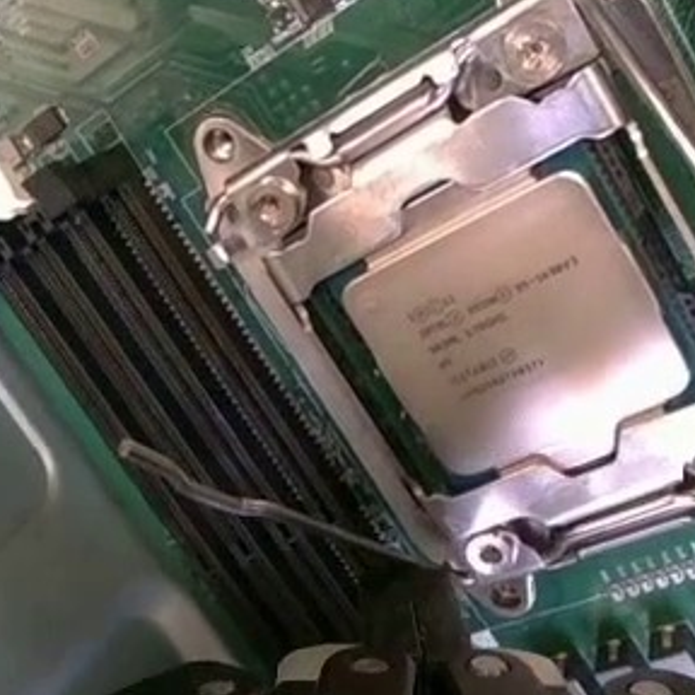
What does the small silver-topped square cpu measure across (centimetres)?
4.3 cm

